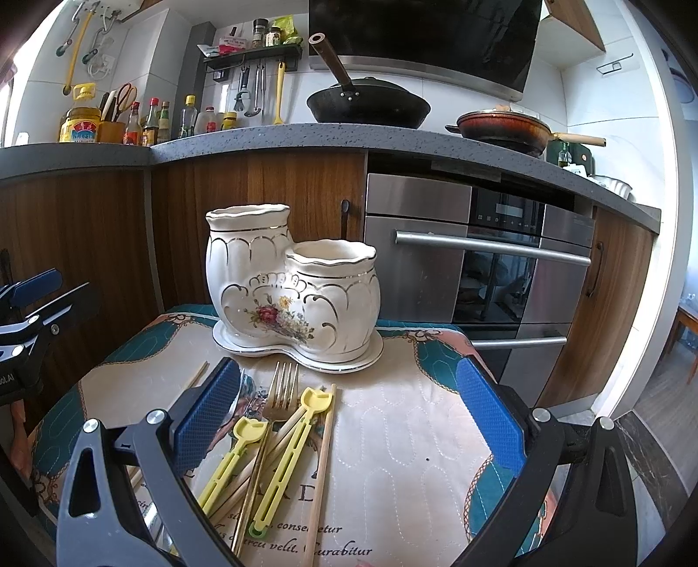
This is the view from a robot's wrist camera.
> Which one is more distant from the lens: the surface at (438, 132) or the surface at (408, 393)?
the surface at (438, 132)
> Which is closer: the surface at (207, 393), the surface at (455, 448)?
the surface at (207, 393)
> how far away is the surface at (471, 475) from the camera in this shot
Roughly is fine.
14 centimetres
> The surface at (471, 475) and the surface at (438, 132): distance? Roughly is fine.
111 centimetres
> What's the range from the camera to the surface at (403, 462)? Roughly is fine.
16 centimetres
